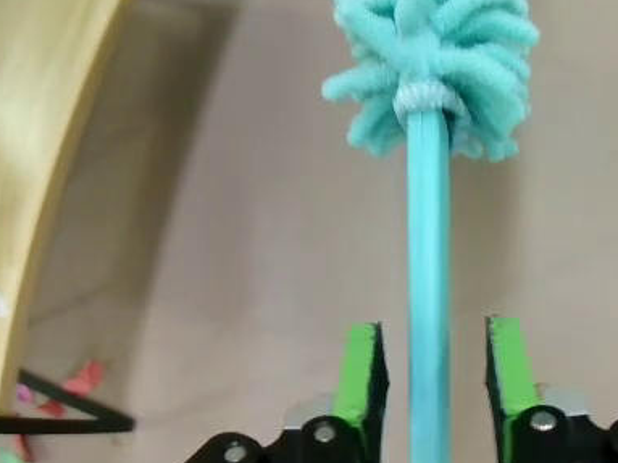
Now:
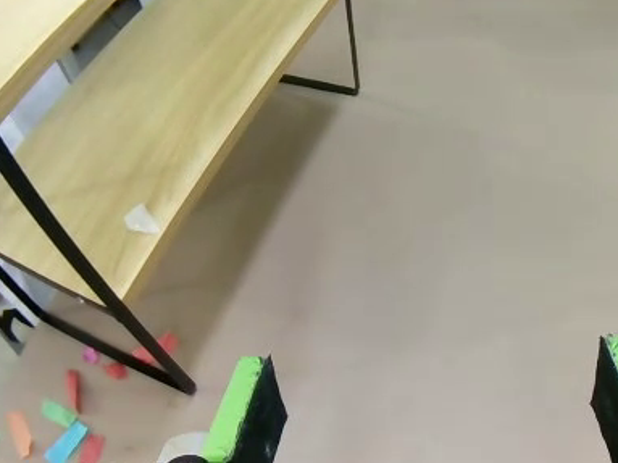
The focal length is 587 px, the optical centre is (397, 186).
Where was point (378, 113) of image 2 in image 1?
[291, 6]
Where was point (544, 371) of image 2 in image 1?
[540, 353]
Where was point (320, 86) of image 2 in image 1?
out of view
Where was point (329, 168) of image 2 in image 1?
[239, 100]
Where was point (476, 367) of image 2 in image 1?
[454, 357]
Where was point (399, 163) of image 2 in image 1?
[326, 78]
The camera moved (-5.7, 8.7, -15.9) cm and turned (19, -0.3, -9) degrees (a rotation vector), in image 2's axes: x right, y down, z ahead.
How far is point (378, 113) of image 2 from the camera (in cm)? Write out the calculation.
Same point in image 1: (291, 6)
Lens distortion: too large to triangulate
Depth ≈ 69.0 cm
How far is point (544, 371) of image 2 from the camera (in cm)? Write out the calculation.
Same point in image 1: (540, 353)
Lens distortion: too large to triangulate
Depth ≈ 48.5 cm
